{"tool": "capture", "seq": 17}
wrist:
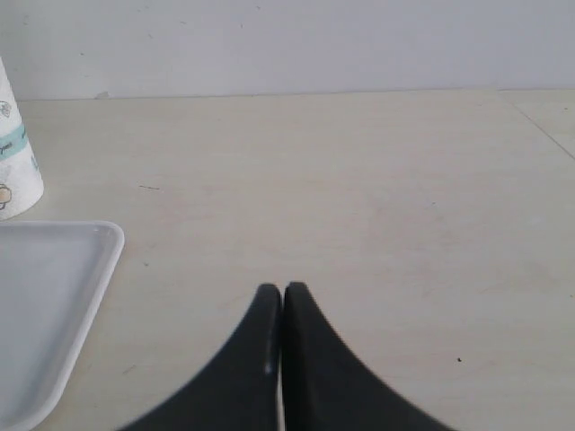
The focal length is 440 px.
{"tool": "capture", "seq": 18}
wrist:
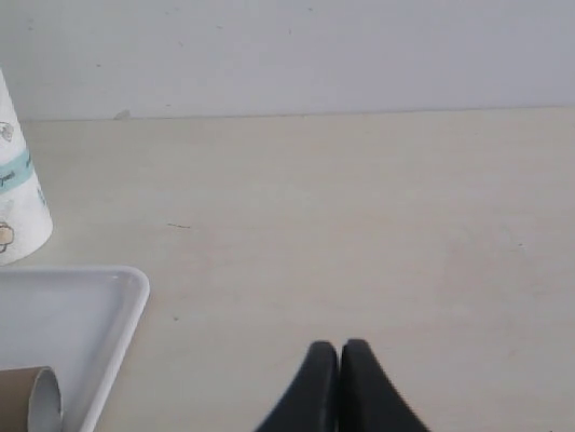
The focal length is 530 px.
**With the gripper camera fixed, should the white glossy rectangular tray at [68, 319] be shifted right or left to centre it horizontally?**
right

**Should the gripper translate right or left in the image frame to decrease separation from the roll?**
left

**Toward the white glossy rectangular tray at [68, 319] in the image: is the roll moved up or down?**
up

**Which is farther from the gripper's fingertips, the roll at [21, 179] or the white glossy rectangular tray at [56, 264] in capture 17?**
roll

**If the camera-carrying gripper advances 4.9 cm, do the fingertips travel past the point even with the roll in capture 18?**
no

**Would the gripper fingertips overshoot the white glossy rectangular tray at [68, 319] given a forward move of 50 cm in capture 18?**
yes

